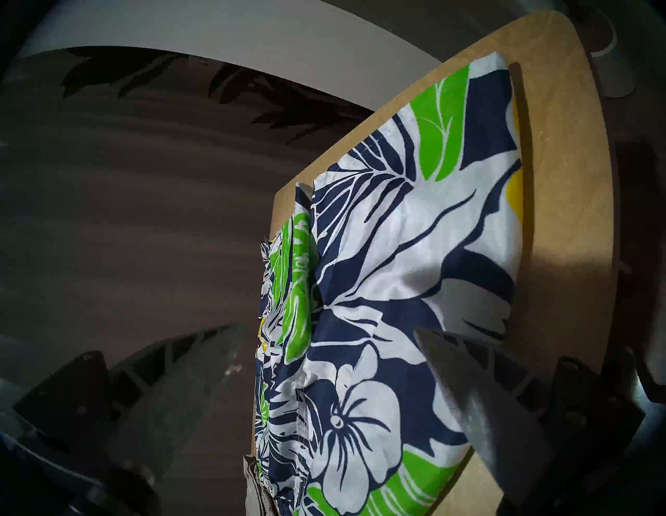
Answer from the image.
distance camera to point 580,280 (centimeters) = 7.8
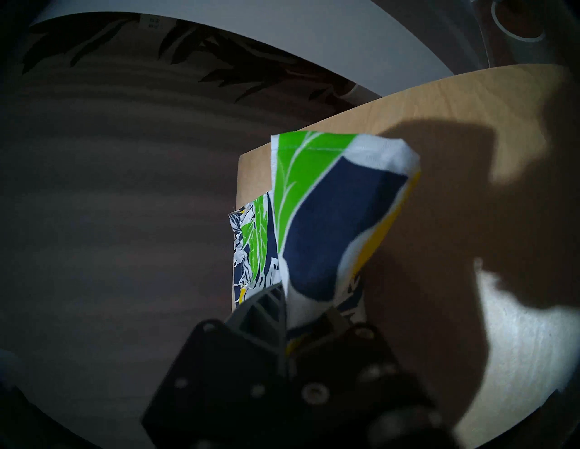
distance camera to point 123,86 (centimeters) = 75.5
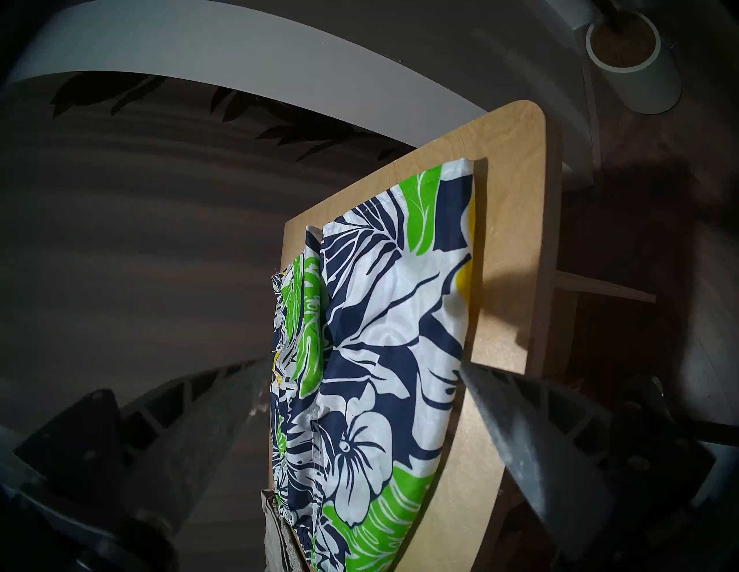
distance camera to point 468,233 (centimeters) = 15.3
